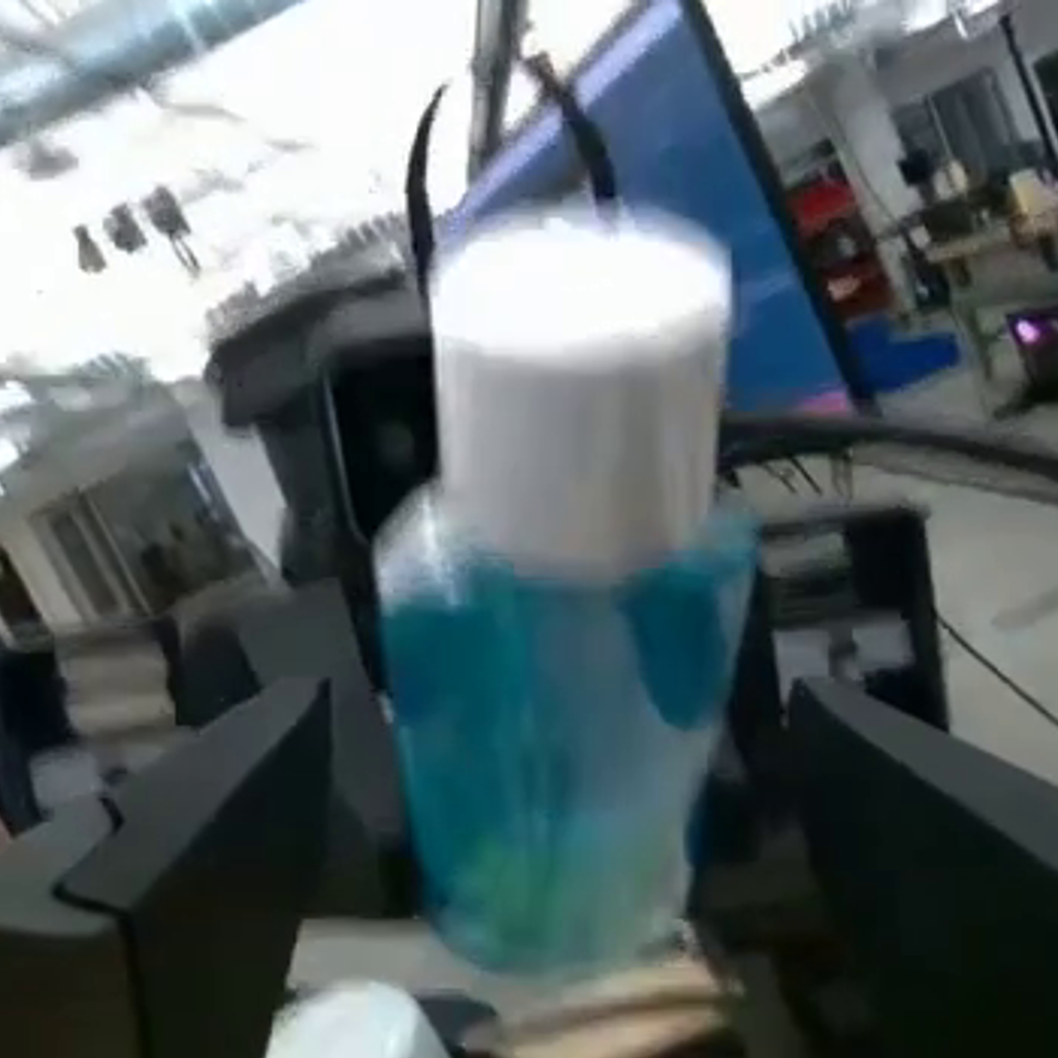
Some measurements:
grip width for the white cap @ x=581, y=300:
0.8 inches.
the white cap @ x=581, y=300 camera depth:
2.8 inches.
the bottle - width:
1.3 inches.
